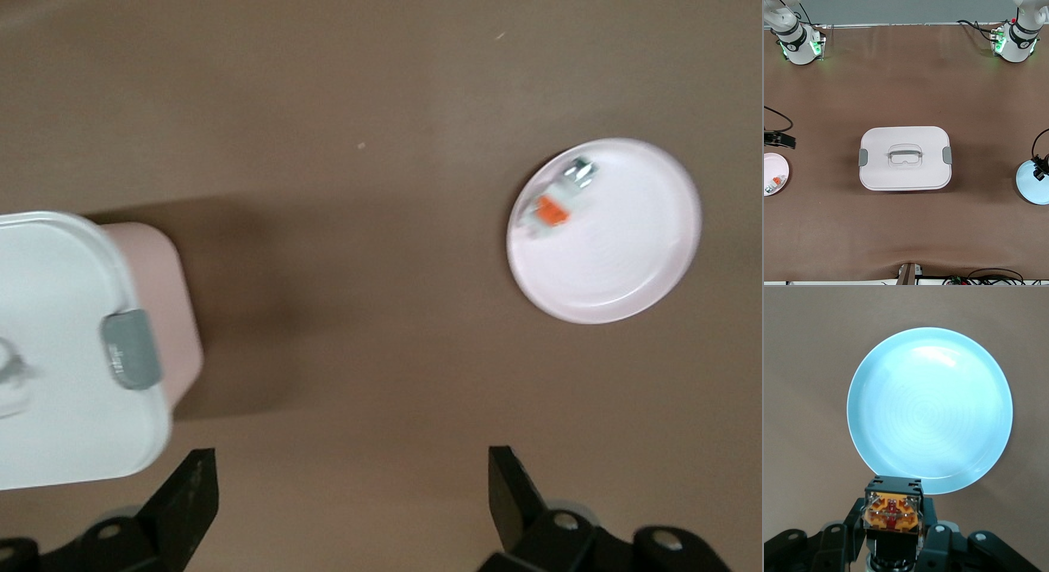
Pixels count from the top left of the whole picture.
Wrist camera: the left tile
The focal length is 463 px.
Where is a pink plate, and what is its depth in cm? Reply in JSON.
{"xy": [619, 250], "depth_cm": 47.8}
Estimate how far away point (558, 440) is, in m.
0.538
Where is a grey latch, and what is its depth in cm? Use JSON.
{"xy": [129, 349], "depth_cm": 36.9}
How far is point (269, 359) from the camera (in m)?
0.535
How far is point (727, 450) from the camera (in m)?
0.527
